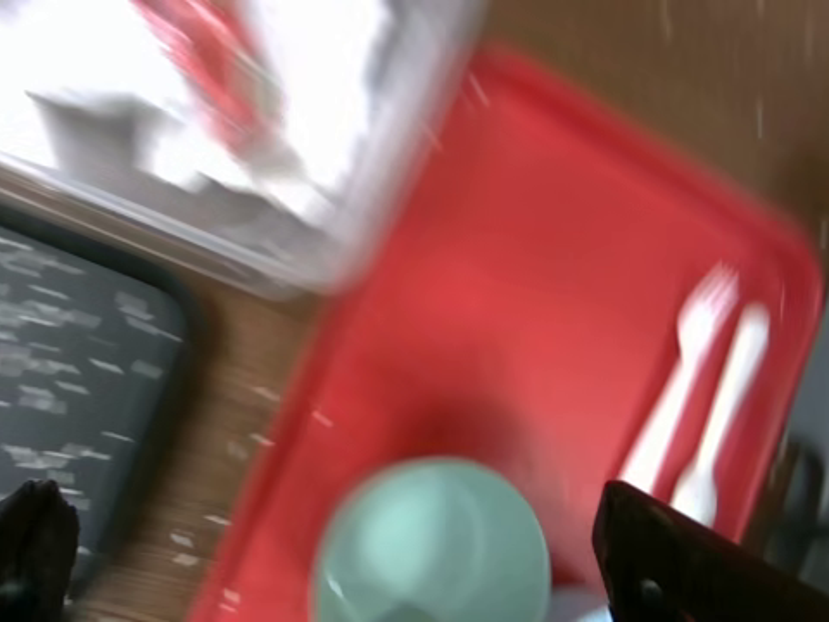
[INFO] EE-frame vertical error the light blue plate near (432, 546) (cm; count up as positive): -18
[INFO] the red tray near (494, 355) depth (cm): 32
[INFO] the light blue plate near (432, 546) forward distance from tips along the approach axis (cm): 15
[INFO] lateral correction for the red tray near (494, 355) (cm; count right as positive): +9
[INFO] lateral correction for the light blue plate near (432, 546) (cm; count right as positive): +5
